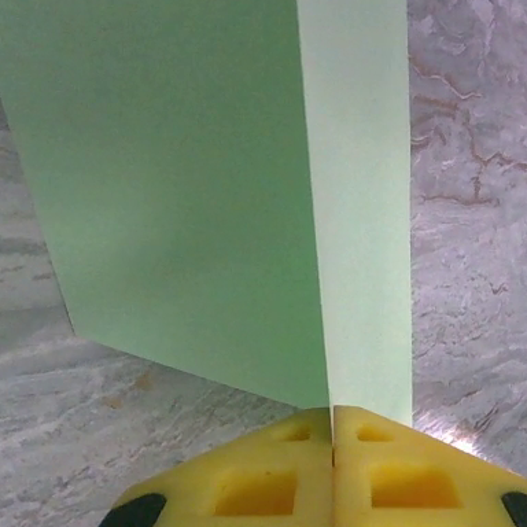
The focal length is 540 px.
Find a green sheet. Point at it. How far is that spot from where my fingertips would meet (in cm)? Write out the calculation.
Where the fingertips would meet: at (329, 438), depth ≈ 9.3 cm
Green sheet: at (143, 32), depth ≈ 7.2 cm
Forward = object depth − fingertip depth = 7.2 − 9.3 = -2.1 cm
Right of the fingertips ≈ -2.6 cm
Down from the fingertips ≈ -6.2 cm
Total distance = √(forward² + right² + down²) = √((-2.1)² + (-2.6)² + (-6.2)²) = 7.0 cm
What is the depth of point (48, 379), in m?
0.109
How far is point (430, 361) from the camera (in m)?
0.203
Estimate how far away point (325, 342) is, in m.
0.088
